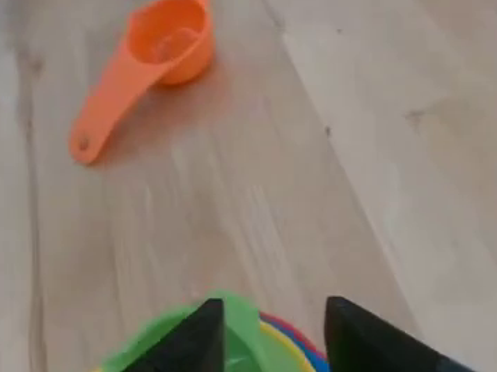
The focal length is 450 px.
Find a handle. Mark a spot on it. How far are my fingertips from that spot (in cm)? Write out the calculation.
Where the fingertips would meet: at (274, 317), depth: about 10.9 cm
Handle: at (130, 75), depth: about 28.7 cm
Forward = object depth - fingertip depth = 28.7 - 10.9 = 17.8 cm
Right of the fingertips: about -7.4 cm
Down from the fingertips: about -12.3 cm
Total distance = sqrt(forward^2 + right^2 + down^2) = sqrt(17.8^2 + (-7.4)^2 + (-12.3)^2) = 22.9 cm
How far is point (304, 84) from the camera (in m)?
0.290
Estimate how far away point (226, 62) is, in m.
0.312
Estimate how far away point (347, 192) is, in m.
0.250
